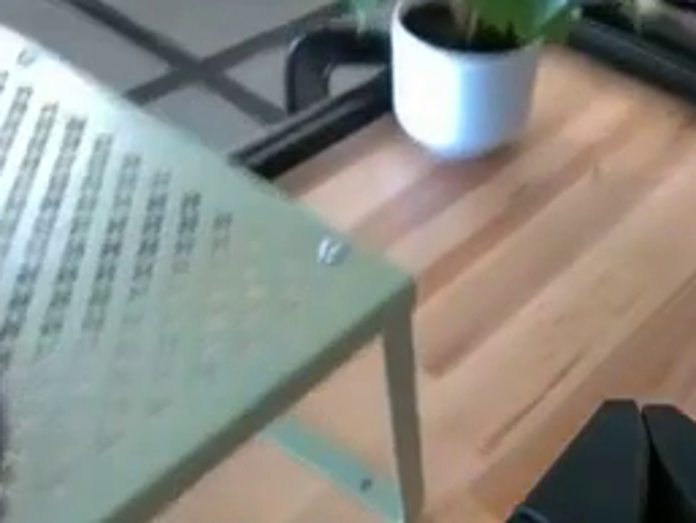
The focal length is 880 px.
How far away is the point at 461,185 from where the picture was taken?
1.871ft

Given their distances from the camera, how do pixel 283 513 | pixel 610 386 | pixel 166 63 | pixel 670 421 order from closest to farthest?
pixel 670 421 → pixel 283 513 → pixel 610 386 → pixel 166 63

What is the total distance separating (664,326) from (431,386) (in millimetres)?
138

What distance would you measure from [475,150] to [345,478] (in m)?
0.254

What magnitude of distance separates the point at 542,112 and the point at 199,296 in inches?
16.04

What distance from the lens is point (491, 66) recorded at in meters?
0.527

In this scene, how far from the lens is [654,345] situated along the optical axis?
45.9 centimetres

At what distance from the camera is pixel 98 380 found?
0.266 meters

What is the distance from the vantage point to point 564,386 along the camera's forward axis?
17.42 inches

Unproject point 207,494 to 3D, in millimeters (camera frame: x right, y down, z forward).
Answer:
(-60, 104, 409)

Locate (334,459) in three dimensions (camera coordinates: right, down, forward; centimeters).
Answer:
(-0.5, 9.3, 41.8)

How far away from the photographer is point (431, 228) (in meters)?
0.539

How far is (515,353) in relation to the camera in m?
0.461

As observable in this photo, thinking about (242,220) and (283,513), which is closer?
(242,220)

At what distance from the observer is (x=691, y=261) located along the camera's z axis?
50.8 cm

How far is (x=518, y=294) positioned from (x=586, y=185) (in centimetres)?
11.7

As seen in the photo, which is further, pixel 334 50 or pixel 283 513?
pixel 334 50

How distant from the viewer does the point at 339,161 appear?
590 mm

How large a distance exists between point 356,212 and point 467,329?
11.6 centimetres

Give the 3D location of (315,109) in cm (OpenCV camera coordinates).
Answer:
(-1.8, -10.0, 60.5)

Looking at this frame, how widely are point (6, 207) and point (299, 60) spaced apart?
1.163ft

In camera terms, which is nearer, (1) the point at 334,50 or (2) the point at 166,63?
(1) the point at 334,50

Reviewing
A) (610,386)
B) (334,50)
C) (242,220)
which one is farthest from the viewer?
(334,50)
